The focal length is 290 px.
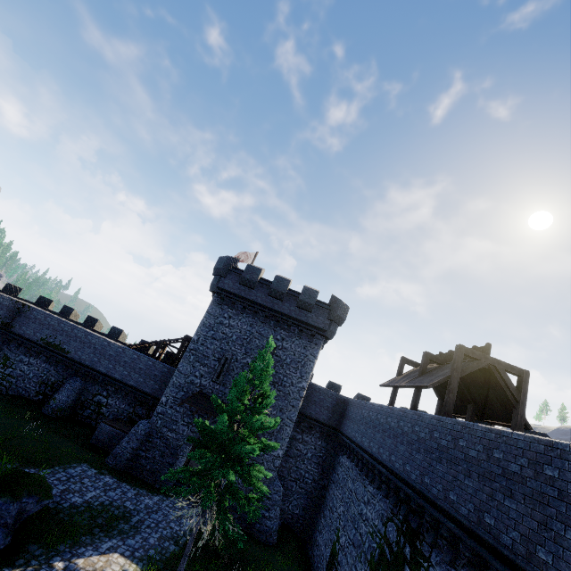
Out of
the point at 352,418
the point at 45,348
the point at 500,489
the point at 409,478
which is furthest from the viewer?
the point at 45,348

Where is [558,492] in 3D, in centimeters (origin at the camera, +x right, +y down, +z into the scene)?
(542, 411, 568)

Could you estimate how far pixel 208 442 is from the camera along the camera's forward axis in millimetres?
13508

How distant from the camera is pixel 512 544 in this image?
20.2 ft

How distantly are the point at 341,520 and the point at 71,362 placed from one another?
962 inches

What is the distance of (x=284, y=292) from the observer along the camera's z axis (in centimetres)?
2320

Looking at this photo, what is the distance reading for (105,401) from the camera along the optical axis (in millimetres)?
24406

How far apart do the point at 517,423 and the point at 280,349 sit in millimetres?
14848

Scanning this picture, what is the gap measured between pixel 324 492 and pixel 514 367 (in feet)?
55.3

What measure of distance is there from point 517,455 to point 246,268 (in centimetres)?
1985

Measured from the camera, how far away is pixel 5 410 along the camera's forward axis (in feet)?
67.9

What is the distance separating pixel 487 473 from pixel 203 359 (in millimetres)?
18856

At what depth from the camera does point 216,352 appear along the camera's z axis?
22.5 meters

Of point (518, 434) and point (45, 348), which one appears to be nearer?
point (518, 434)

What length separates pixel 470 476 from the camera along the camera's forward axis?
26.2 feet

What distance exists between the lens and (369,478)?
14812mm

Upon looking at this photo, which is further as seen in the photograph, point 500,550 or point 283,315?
point 283,315

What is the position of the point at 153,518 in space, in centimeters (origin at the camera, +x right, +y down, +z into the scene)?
(-718, 1272, 1557)

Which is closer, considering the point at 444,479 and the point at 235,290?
the point at 444,479

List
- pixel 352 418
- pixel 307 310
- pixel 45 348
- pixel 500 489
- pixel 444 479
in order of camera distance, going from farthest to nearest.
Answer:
pixel 45 348 → pixel 307 310 → pixel 352 418 → pixel 444 479 → pixel 500 489

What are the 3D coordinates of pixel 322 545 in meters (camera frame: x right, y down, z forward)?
(2.35, 16.51, 18.12)

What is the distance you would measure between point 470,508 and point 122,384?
25514 mm

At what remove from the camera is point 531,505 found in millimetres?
6078
